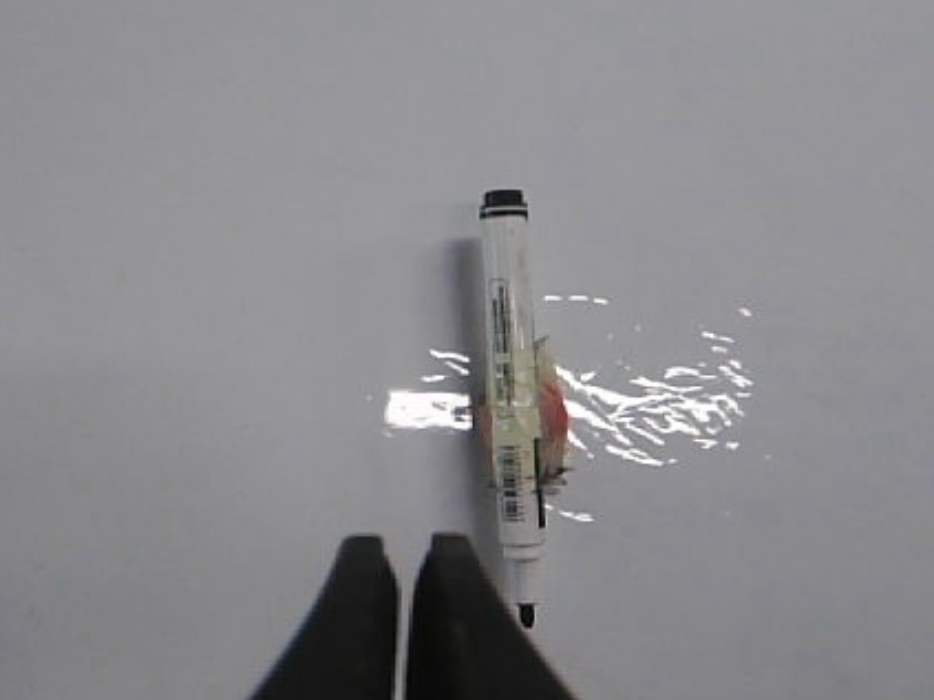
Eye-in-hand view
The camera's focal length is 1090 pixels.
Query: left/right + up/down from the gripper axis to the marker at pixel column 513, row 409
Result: right by 0.035 m / down by 0.077 m
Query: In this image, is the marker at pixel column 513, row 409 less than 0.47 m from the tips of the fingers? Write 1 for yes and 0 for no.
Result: 1
